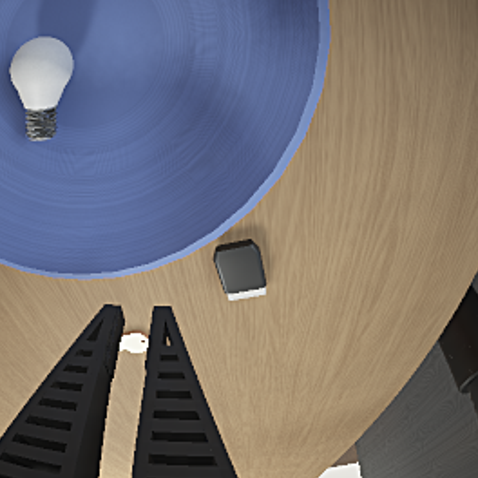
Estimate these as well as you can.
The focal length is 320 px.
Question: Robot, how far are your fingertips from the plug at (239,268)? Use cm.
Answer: 8.9

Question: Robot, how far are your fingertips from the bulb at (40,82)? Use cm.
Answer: 8.9

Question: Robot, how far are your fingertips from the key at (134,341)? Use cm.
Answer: 14.6

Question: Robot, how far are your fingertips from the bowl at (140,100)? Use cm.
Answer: 8.7

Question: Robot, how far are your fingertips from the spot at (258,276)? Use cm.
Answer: 9.7

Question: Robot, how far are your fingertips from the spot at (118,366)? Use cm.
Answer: 19.5

